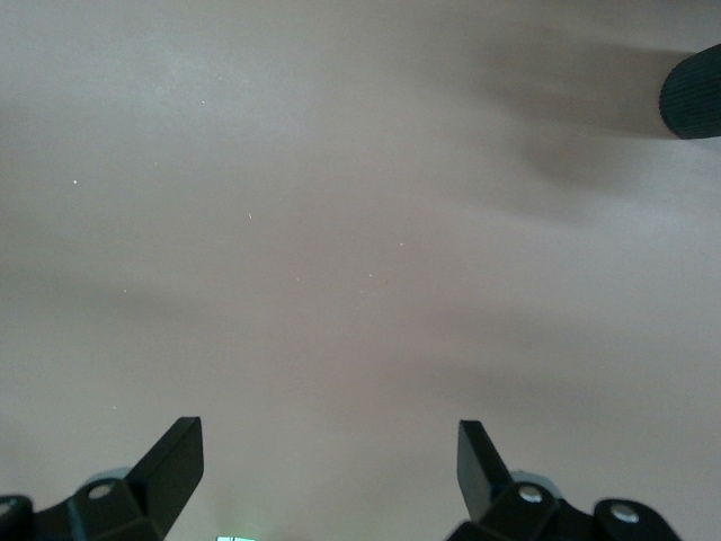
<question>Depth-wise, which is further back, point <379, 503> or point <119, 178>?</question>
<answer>Point <379, 503></answer>
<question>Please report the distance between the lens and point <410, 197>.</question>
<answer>54 cm</answer>
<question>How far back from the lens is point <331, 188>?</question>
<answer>54 cm</answer>
